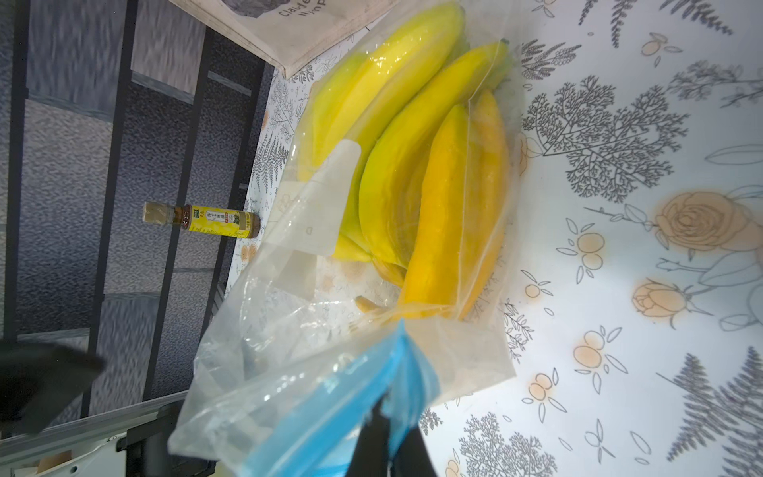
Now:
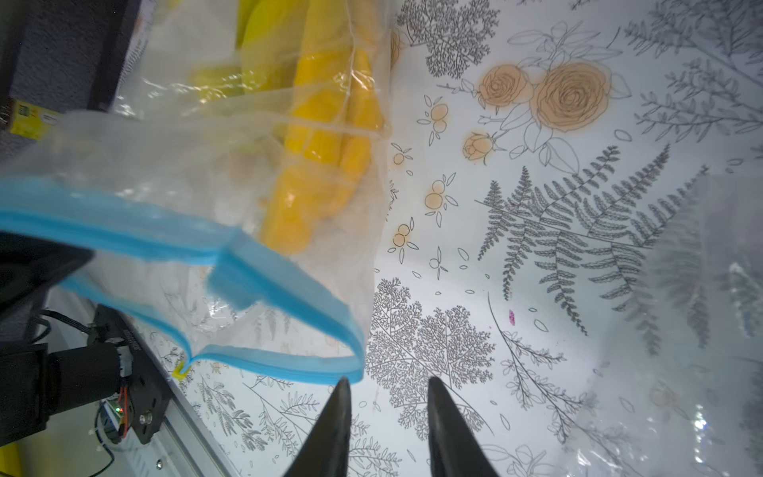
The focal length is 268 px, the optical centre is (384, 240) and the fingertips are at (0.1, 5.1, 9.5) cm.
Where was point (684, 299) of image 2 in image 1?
out of view
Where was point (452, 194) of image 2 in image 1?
[616, 356]
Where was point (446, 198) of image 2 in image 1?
[607, 358]
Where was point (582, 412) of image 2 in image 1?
out of view
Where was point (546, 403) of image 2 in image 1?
out of view
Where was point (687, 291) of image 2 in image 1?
out of view
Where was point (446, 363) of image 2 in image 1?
out of view
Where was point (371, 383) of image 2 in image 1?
out of view
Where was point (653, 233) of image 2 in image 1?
out of view
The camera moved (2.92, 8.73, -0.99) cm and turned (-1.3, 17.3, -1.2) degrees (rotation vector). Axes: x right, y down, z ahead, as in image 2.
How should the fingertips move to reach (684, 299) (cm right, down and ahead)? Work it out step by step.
In image 1: out of view, so can't triangulate
Estimated depth ≈ 13.5 cm
Right of the camera ≈ 15.2 cm
Down from the camera ≈ 2.8 cm
Offset = (right, down, depth) - fingertips = (15.2, 2.8, 13.5) - (0.1, 5.1, 9.5) = (15.1, -2.3, 4.0) cm
Would closing now pinch that exact spot? no
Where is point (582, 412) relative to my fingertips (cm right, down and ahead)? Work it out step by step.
In image 1: out of view, so can't triangulate
Estimated depth ≈ 14.9 cm
Right of the camera ≈ 11.0 cm
Down from the camera ≈ 9.0 cm
Offset = (right, down, depth) - fingertips = (11.0, 9.0, 14.9) - (0.1, 5.1, 9.5) = (10.9, 3.9, 5.4) cm
Would closing now pinch that exact spot? no
